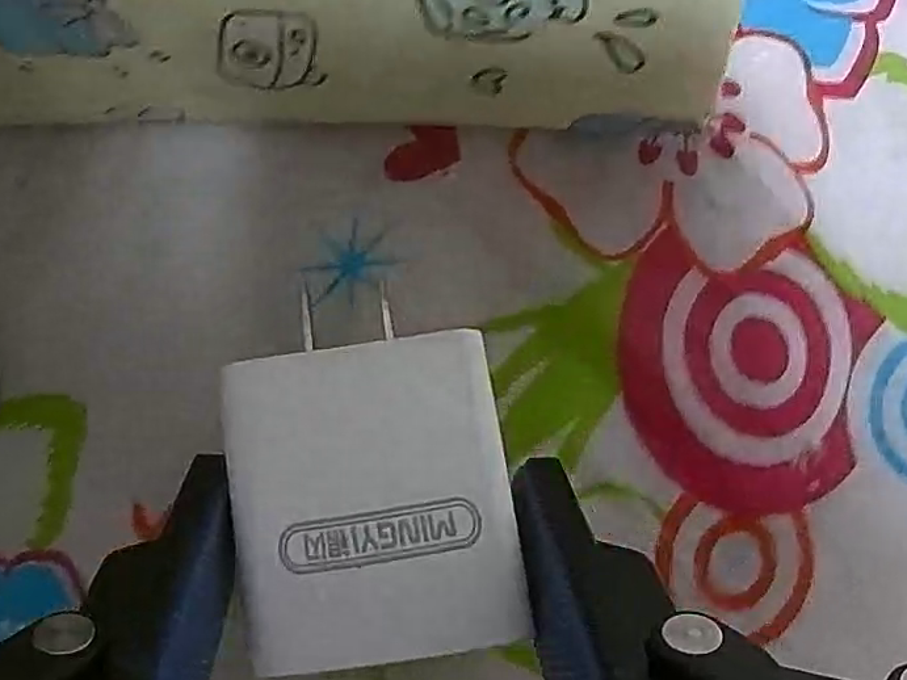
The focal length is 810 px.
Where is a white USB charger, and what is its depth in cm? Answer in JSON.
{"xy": [378, 541], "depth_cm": 10.2}
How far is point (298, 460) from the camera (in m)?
0.108
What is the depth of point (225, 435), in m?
0.111
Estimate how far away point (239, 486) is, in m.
0.107
